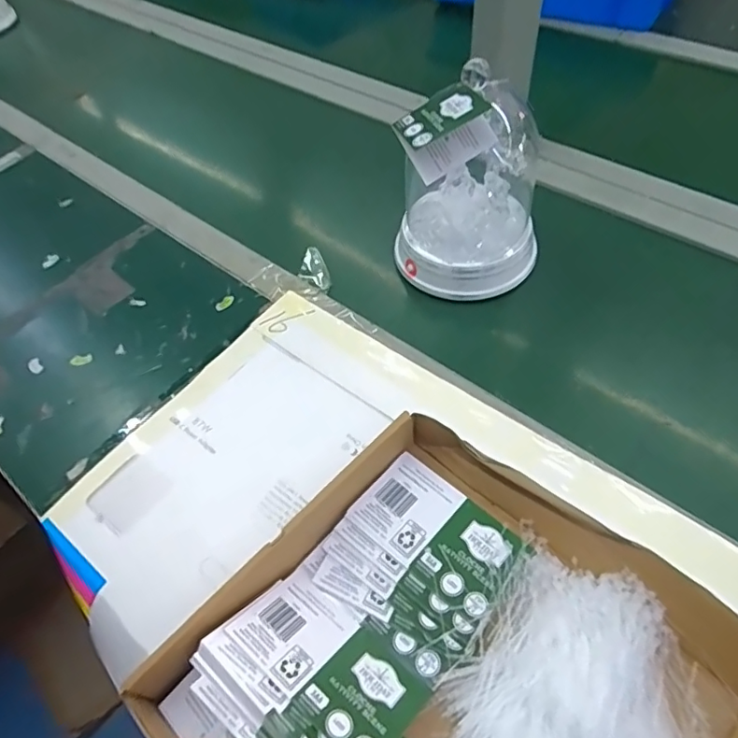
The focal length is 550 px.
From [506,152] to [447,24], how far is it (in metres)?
0.670

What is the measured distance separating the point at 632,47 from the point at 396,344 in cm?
70.0

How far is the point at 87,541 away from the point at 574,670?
381 millimetres

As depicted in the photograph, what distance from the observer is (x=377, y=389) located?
19.89 inches

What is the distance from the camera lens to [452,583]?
15.32 inches

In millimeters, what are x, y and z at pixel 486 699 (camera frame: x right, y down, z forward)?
(72, 204, 339)

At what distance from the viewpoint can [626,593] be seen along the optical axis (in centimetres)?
36.8

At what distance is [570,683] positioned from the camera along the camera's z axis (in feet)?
1.089

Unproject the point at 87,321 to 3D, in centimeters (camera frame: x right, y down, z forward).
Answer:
(-31.0, -5.2, 60.5)

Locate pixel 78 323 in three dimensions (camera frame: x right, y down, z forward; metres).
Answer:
(-0.319, -0.050, 0.604)

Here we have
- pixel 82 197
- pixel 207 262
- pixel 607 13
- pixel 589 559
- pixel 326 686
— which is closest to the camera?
pixel 326 686

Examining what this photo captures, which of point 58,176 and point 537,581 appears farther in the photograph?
point 58,176

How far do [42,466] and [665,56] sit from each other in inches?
40.10

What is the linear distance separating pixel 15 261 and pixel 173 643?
55.1 cm

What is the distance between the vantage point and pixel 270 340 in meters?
0.568

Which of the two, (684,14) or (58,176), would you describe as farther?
(684,14)

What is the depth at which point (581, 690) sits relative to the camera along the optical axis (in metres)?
0.331

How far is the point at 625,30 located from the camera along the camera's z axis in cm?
86.5

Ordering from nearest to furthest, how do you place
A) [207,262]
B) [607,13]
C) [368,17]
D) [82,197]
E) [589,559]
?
[589,559]
[207,262]
[82,197]
[607,13]
[368,17]

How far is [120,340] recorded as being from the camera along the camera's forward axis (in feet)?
1.913

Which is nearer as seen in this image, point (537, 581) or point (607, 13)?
point (537, 581)

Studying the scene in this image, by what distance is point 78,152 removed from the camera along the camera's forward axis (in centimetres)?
84.2

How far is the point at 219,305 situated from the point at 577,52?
75.4cm
